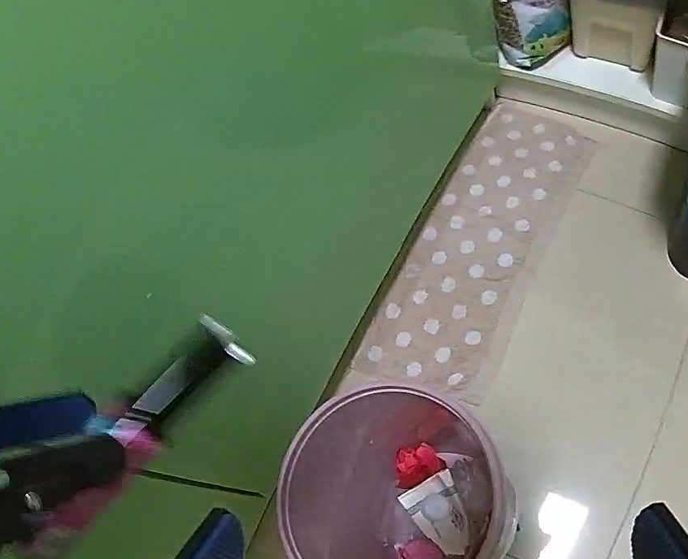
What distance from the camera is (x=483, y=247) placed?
2.600ft

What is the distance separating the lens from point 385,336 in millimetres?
775

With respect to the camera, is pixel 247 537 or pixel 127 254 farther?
pixel 247 537

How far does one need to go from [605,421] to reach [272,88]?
58.9 centimetres

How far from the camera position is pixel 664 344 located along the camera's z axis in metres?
0.622

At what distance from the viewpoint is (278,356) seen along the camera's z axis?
586 mm

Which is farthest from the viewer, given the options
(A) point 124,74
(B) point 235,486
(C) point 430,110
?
(C) point 430,110

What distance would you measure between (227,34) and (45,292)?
9.24 inches

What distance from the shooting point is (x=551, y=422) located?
63.0cm

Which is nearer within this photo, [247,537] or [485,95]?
[247,537]

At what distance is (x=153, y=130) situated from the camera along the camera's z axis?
345 millimetres

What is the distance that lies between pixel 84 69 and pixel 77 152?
5.6 centimetres

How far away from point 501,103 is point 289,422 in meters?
0.722

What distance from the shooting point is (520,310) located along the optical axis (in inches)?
28.45

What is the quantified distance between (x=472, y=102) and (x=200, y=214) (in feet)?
1.908

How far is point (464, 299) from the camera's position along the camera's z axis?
760mm

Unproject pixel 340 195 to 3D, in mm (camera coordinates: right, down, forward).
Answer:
(-6, -100, 591)

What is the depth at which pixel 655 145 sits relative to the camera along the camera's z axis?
783 millimetres

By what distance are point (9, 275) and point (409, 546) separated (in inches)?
19.63

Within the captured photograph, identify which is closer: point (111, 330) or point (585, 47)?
point (111, 330)

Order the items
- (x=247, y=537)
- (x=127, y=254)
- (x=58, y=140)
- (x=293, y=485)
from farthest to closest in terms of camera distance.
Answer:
(x=247, y=537)
(x=293, y=485)
(x=127, y=254)
(x=58, y=140)

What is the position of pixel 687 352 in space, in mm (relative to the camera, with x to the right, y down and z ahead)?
(499, 89, 603)

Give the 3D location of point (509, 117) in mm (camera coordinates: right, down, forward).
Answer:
(305, -328, 907)
